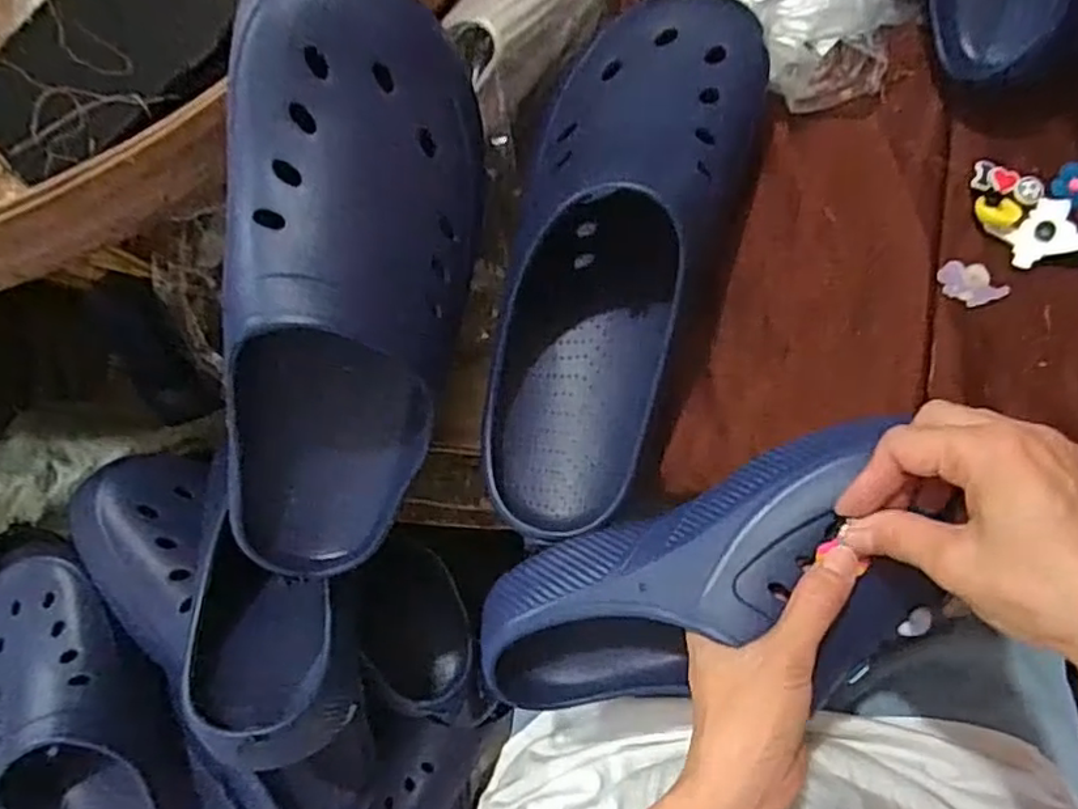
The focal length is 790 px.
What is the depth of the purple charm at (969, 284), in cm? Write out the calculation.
Edge pixels: (941, 266), (1004, 298)
Physical size ≈ 4.0 cm
Size in pixels = √((1004 - 941)² + (298 - 266)²) = 71 px
Depth = focal length · physical size / size in pixels = 790 · 4.0 / 71 = 44.5 cm
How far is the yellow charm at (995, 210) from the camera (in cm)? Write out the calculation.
Edge pixels: (974, 211), (1023, 213)
Physical size ≈ 2.8 cm
Size in pixels = √((1023 - 974)² + (213 - 211)²) = 49 px
Depth = focal length · physical size / size in pixels = 790 · 2.8 / 49 = 45.1 cm
